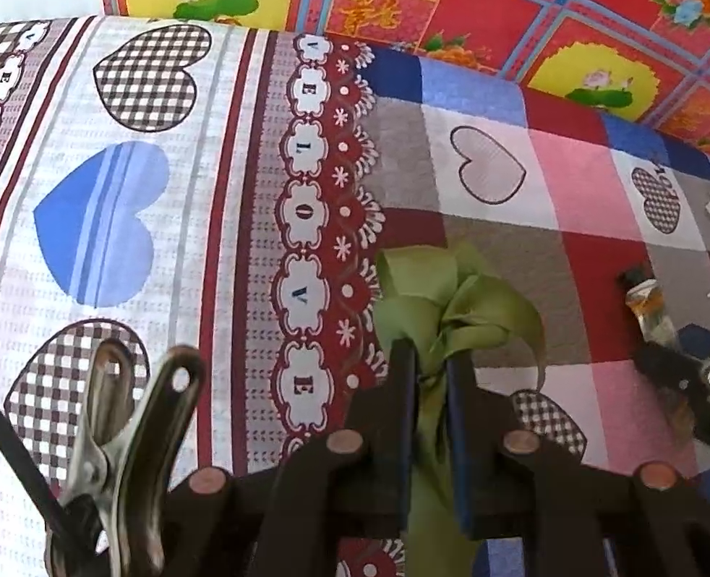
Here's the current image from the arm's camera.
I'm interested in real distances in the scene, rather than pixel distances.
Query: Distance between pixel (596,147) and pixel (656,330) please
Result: approximately 5.6 inches
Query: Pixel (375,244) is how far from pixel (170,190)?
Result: approximately 4.0 inches
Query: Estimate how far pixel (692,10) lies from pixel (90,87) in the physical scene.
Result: approximately 15.4 inches
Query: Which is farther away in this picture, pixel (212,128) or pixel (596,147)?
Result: pixel (596,147)
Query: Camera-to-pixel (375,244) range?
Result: approximately 8.1 inches
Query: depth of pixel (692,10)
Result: approximately 7.6 inches
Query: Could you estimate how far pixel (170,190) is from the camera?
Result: approximately 7.6 inches
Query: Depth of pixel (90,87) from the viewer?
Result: approximately 8.0 inches
